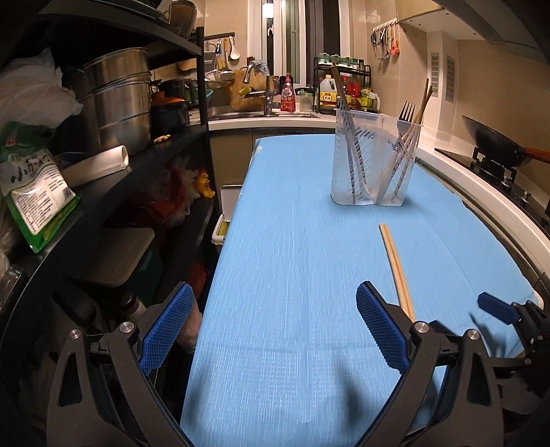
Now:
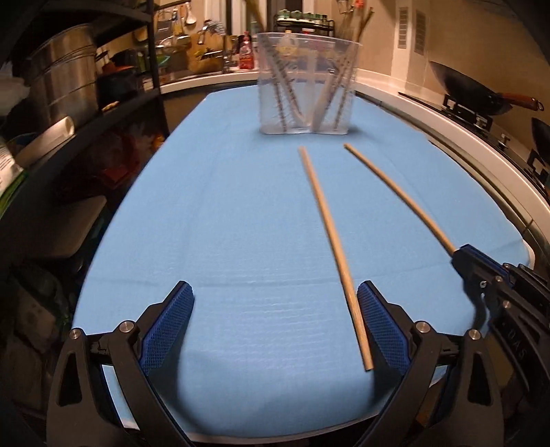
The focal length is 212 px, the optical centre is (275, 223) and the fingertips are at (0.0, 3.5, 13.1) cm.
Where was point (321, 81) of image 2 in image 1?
[387, 158]
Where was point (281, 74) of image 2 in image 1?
[355, 148]
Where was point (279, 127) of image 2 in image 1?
[350, 199]
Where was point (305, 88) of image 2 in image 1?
[372, 161]
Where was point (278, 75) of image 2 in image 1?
[355, 151]
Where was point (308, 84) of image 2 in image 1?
[374, 158]
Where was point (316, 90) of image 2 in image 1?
[380, 164]
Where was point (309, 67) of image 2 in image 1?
[377, 143]
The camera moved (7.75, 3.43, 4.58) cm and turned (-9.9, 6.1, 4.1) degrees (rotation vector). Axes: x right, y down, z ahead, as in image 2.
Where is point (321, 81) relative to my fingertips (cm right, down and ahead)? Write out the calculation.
Match in image 1: (387, 158)
Lens distortion: too large to triangulate
Estimated depth ≈ 24.4 cm
Right of the camera ≈ 6.4 cm
Down from the camera ≈ -20.0 cm
From the fingertips = (right, down, depth) − fingertips = (6.4, -20.0, 24.4) − (0.0, 3.5, 13.1) = (6.4, -23.5, 11.3) cm
Between the fingers? no
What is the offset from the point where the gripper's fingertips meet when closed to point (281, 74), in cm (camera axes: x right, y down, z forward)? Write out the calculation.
Match in image 1: (355, 148)
Lens distortion: too large to triangulate
Estimated depth ≈ 23.4 cm
Right of the camera ≈ 0.8 cm
Down from the camera ≈ -20.2 cm
From the fingertips = (right, down, depth) − fingertips = (0.8, -20.2, 23.4) − (0.0, 3.5, 13.1) = (0.8, -23.7, 10.3) cm
Between the fingers? no
